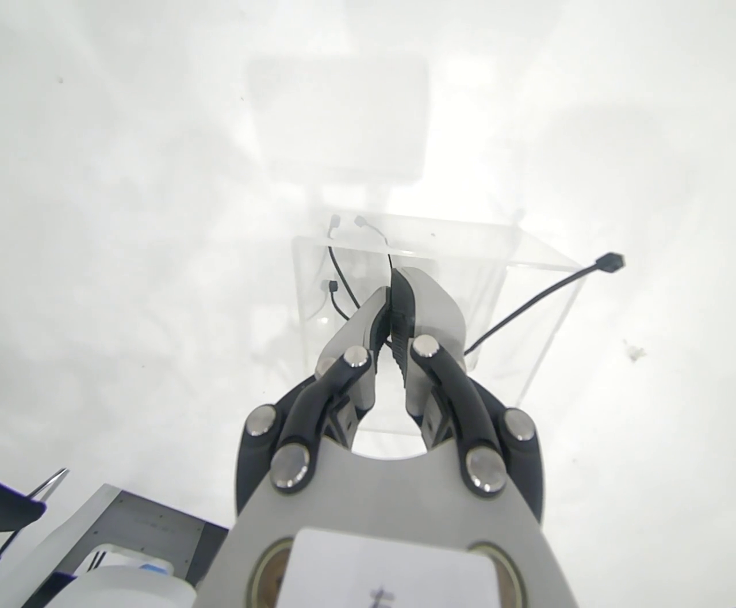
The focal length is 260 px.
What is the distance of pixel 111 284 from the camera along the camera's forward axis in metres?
0.136

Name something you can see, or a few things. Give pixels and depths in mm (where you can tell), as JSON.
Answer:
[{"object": "small white scrap", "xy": [632, 352], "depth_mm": 143}, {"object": "clear box", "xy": [552, 328]}, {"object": "thin black zip tie", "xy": [391, 258]}]

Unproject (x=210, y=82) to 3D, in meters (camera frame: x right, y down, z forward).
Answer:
(-0.065, -0.074, 0.093)

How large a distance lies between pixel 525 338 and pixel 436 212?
0.088 metres

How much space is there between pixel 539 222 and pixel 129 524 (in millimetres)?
785

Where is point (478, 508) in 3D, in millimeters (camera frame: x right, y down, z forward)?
(18, 46, 53)

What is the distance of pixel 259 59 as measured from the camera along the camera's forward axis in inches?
3.53

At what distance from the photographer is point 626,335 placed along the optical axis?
138 millimetres

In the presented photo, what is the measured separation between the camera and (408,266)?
0.122 m

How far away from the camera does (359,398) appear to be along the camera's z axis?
0.086 meters

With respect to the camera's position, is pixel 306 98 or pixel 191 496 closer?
pixel 306 98

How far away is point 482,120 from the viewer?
95 mm

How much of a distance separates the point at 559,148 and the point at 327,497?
132 mm

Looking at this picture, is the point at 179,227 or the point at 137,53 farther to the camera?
the point at 179,227

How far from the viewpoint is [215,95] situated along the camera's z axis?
0.095m

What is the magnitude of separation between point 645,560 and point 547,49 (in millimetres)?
476

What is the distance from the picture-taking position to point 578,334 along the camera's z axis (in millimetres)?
139
